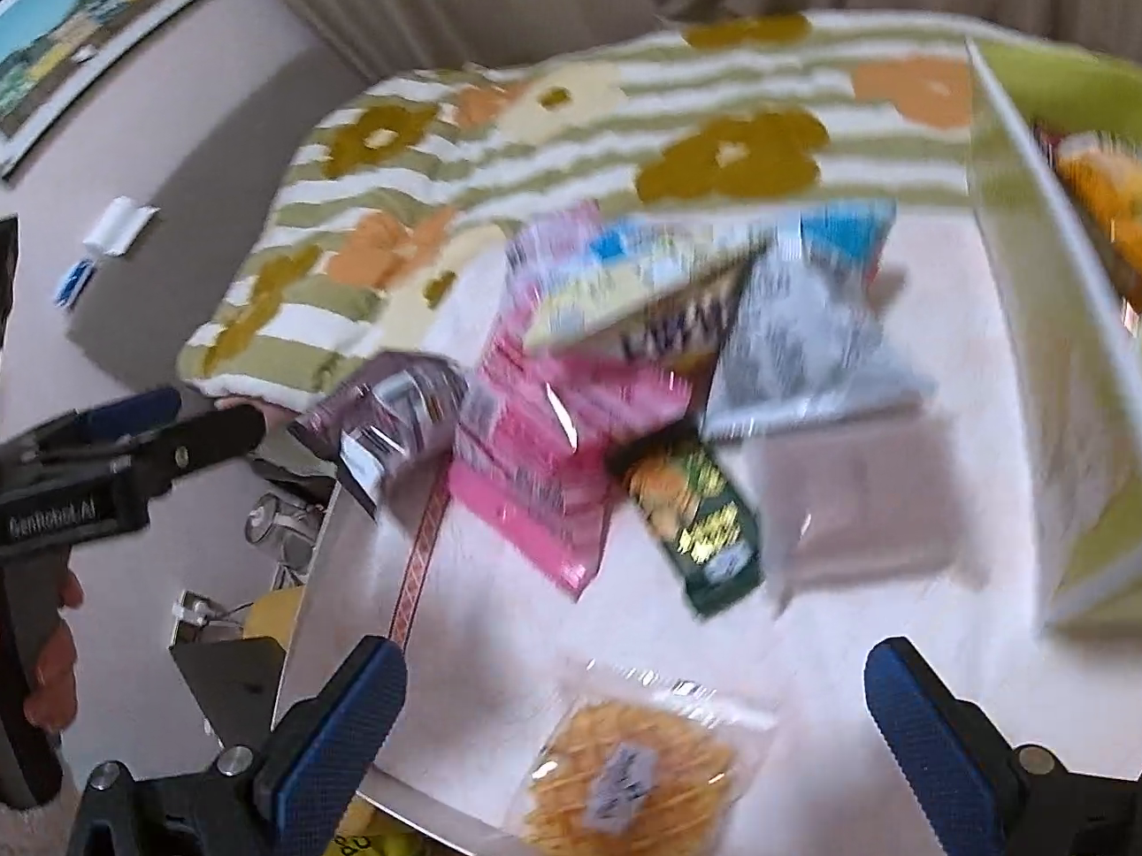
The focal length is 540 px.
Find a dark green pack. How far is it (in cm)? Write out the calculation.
Position in the image: (703, 514)
Edges: (654, 538), (738, 489)
Size in pixels = sqrt((738 - 654)**2 + (538 - 489)**2) = 97 px
Actual size ~ 4.8 cm
Depth = focal length * actual size / size in pixels = 540 * 4.8 / 97 = 26.7 cm
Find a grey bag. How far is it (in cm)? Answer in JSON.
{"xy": [809, 346], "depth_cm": 23.6}
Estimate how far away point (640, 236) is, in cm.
24.2
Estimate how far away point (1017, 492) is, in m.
0.218
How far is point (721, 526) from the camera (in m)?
0.257
